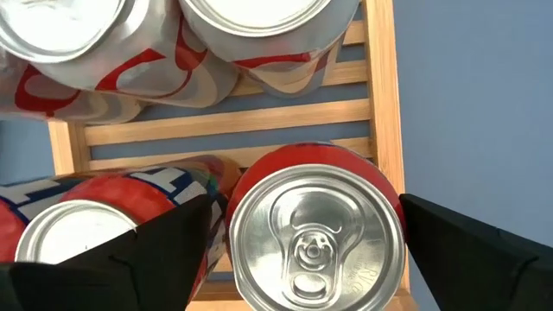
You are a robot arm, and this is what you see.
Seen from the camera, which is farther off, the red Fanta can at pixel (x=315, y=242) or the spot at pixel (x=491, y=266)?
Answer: Probably the red Fanta can at pixel (x=315, y=242).
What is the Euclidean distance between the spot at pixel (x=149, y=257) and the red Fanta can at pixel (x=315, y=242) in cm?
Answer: 5.0 cm or so.
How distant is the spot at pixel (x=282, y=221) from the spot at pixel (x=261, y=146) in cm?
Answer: Looks like 13.1 cm.
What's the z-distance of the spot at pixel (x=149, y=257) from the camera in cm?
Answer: About 6.5 cm.
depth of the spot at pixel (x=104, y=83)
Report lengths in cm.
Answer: 10.4 cm from the camera.
